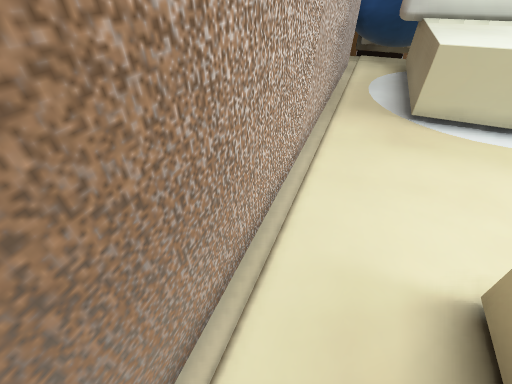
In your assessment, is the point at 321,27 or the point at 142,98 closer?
the point at 142,98

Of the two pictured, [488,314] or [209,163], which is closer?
[209,163]

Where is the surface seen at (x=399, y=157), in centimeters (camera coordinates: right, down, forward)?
(23.8, -5.7, 42.6)

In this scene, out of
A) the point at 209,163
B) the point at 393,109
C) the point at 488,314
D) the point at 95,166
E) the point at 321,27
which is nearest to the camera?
the point at 95,166

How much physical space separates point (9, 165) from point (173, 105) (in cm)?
6.7

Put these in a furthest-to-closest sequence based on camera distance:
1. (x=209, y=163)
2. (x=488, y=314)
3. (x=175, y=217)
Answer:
(x=488, y=314), (x=209, y=163), (x=175, y=217)

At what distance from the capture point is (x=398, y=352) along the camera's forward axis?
0.20 m

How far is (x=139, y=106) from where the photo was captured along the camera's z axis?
0.10 m

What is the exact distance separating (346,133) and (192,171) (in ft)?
1.36

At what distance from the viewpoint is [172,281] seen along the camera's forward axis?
0.16 metres

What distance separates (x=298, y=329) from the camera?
0.718ft

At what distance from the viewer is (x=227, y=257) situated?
0.24m

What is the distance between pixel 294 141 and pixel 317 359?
280mm

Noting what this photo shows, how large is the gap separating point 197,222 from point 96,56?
109 millimetres

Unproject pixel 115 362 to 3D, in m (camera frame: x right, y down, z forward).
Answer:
(-0.069, 0.084, 0.126)

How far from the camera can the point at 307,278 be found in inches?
10.07

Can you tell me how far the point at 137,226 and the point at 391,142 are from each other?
471mm

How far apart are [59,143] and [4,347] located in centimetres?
6.3

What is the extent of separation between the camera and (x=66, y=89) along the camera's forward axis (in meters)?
0.07

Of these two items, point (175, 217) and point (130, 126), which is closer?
point (130, 126)

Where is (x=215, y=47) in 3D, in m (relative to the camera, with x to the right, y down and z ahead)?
(-0.022, -0.078, 0.139)

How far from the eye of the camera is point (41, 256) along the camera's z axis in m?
0.08

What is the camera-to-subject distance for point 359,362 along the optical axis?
20.0 centimetres
